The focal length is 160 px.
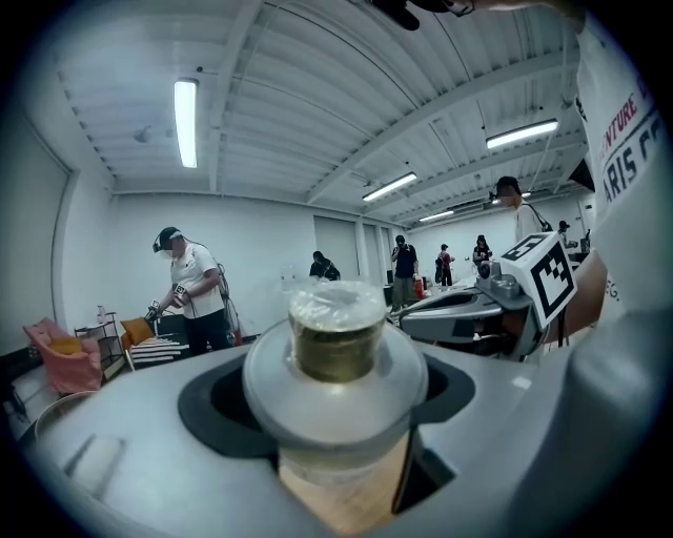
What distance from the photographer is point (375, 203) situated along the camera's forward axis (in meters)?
4.290

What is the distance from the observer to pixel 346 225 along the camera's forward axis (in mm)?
4607

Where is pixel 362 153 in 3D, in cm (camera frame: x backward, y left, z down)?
(-207.9, -41.5, -171.2)

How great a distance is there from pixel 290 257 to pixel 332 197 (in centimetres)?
181.7

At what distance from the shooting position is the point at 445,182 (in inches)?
112.09

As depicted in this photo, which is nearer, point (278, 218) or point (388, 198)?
point (278, 218)

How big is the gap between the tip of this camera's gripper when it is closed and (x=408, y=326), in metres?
0.121

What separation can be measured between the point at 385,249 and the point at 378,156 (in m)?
3.464

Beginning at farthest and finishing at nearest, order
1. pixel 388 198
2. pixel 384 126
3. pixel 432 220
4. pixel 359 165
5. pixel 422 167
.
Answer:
pixel 432 220, pixel 388 198, pixel 422 167, pixel 359 165, pixel 384 126

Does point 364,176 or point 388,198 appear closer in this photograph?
point 364,176

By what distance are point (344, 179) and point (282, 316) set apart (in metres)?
3.083

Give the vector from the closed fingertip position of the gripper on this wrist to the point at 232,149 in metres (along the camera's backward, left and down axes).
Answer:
(-1.589, 1.439, -1.710)

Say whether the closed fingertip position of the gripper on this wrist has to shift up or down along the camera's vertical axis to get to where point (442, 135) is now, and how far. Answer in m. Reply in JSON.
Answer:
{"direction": "up", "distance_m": 2.060}

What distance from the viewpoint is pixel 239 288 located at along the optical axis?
262.5 cm

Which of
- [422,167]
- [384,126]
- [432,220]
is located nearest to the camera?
[384,126]

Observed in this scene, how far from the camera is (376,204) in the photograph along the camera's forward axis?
4269mm

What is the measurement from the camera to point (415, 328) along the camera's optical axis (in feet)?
0.596

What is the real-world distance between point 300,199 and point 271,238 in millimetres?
1097

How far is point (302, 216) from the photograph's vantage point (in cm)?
360.5

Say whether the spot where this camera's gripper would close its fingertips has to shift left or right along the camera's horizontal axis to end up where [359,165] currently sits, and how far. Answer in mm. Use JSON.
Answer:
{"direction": "right", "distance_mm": 377}

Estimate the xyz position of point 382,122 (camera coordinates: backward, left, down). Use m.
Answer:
(-1.585, -0.615, -1.881)

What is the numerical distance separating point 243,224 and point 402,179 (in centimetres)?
306.9

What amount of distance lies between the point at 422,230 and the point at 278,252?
17.716ft

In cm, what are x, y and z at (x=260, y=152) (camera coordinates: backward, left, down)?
(-191.0, 109.4, -168.4)

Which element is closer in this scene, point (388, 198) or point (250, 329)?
point (250, 329)

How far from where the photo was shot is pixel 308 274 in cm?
356.4

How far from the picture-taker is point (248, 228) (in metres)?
2.818
